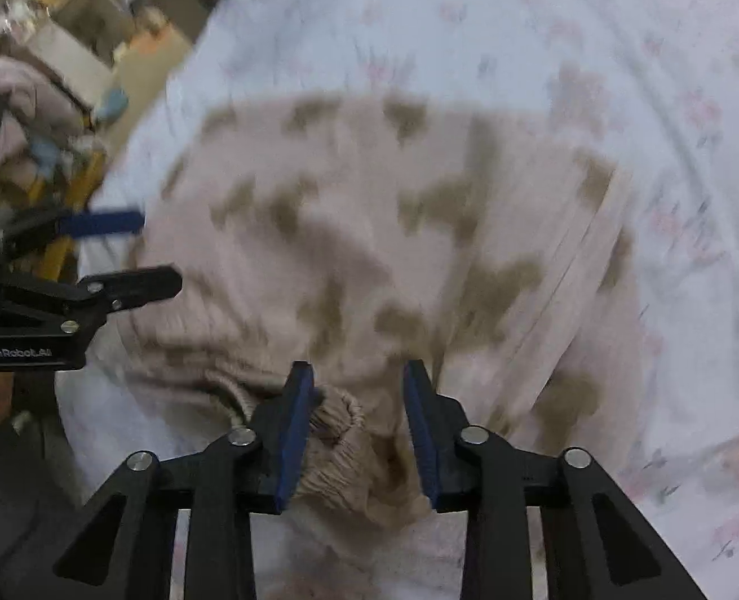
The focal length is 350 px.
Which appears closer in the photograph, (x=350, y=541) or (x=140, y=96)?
(x=350, y=541)

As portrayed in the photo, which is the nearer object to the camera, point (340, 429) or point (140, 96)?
point (340, 429)

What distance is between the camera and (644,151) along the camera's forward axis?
15.4 cm

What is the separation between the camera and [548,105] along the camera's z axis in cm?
18.3

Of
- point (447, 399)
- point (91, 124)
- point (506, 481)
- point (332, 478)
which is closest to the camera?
point (506, 481)

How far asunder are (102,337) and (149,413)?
84 mm

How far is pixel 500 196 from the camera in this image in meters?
0.156

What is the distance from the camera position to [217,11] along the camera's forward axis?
33.9 cm

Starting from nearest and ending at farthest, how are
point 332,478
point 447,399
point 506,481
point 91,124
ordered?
1. point 506,481
2. point 447,399
3. point 332,478
4. point 91,124

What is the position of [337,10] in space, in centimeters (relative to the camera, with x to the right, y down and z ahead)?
(-3.1, -30.1, 26.8)

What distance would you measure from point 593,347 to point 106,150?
1679mm

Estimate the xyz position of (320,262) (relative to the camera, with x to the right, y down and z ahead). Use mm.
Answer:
(-25, -20, 179)

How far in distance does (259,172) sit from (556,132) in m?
0.194

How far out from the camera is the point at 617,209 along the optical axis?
14.3cm

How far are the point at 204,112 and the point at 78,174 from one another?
135.8cm

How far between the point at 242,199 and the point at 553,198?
0.591 ft

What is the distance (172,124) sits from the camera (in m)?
0.282

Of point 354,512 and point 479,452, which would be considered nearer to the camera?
point 479,452

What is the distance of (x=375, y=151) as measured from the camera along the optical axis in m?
0.188

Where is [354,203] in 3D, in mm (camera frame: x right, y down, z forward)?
(-8, -52, 181)

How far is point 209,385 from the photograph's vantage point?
0.575ft

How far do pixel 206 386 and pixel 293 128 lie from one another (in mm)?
175

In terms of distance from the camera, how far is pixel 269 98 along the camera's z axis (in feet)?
0.766
